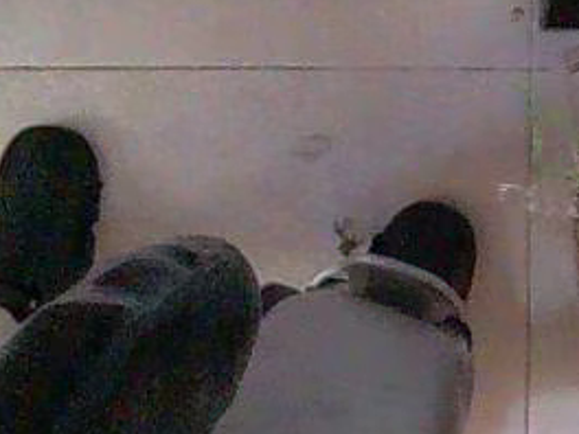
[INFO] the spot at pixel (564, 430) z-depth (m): 0.60
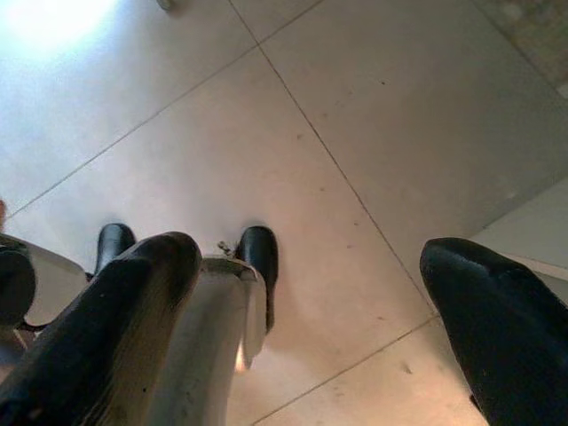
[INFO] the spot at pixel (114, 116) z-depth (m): 0.65
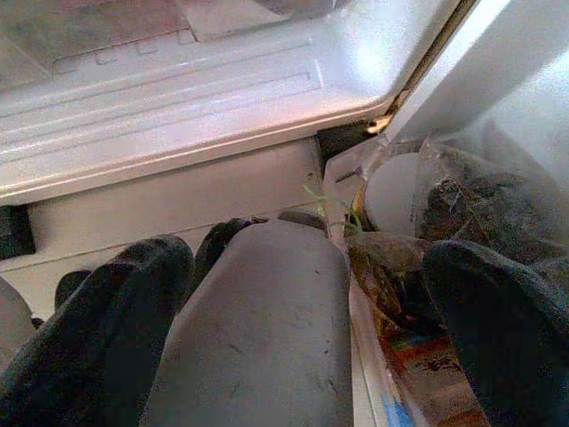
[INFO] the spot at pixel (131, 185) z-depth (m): 0.52
